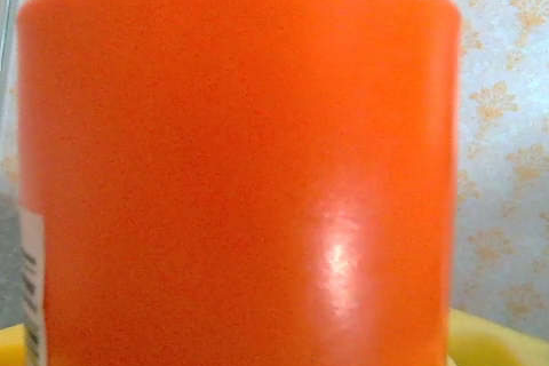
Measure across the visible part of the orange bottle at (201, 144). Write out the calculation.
Physical size ~ 5.2 cm
Opposite edges: (21, 144), (454, 144)
Size in pixels = 454 - 21 = 433 px
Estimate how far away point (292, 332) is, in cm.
4.6
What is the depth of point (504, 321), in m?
0.624
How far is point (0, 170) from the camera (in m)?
0.733
